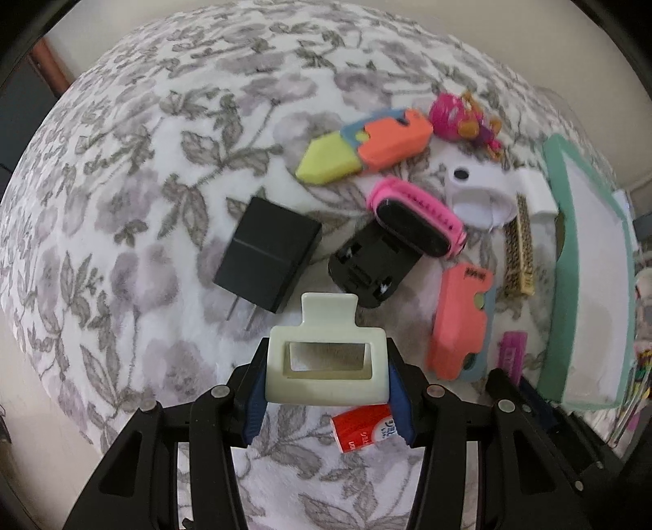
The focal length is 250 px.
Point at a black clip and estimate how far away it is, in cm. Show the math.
Location: (370, 266)
Edges: (347, 240), (397, 286)
Size in pixels = √((397 - 347)² + (286 - 240)²) = 68 px
True size ≈ 3.4 cm
Distance from the camera = focal length · true size / size in pixels = 250 · 3.4 / 68 = 12.5 cm
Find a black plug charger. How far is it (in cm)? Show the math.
Location: (270, 249)
Edges: (246, 299), (289, 210)
Size in pixels = √((289 - 246)² + (299 - 210)²) = 99 px
True size ≈ 5.0 cm
Distance from the camera = focal length · true size / size in pixels = 250 · 5.0 / 99 = 12.6 cm
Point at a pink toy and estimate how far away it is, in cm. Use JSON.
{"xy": [408, 212], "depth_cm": 11.7}
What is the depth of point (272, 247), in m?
0.122
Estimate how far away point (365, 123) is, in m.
0.149
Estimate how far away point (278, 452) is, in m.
0.128
